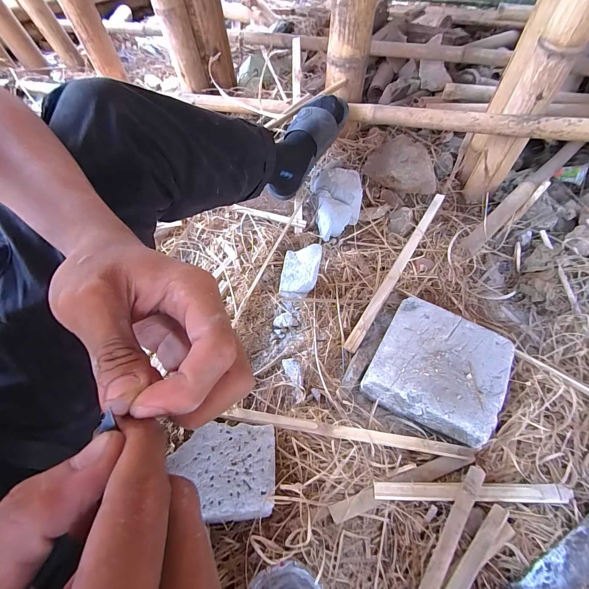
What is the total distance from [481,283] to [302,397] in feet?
1.666

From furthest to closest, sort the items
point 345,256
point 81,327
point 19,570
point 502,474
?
point 345,256 > point 502,474 > point 81,327 > point 19,570

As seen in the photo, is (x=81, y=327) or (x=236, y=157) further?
(x=236, y=157)

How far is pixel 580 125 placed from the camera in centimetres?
63.7

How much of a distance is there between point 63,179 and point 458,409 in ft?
1.792

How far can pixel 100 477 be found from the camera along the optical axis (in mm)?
102

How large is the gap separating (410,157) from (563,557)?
81.4cm

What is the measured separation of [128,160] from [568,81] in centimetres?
163.1

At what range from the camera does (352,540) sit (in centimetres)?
43.0

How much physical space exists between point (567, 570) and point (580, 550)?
0.114 feet

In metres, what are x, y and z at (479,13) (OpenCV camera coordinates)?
(1.035, -1.568, 1.707)

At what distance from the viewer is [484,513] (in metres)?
0.424

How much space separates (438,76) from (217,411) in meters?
1.555

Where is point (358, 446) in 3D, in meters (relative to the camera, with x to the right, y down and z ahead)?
(0.102, 0.243, 0.490)

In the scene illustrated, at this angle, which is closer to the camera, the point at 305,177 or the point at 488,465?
the point at 488,465

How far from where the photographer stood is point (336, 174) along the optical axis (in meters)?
0.792

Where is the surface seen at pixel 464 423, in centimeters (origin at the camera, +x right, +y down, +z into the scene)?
(25.3, 19.2, 45.7)

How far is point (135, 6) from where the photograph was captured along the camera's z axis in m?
1.811

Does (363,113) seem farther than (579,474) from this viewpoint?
Yes

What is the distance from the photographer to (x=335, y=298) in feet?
2.138

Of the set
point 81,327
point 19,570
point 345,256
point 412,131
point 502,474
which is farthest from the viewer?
point 412,131

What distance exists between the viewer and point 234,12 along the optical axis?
4.984 feet

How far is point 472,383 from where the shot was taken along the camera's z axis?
0.489 m
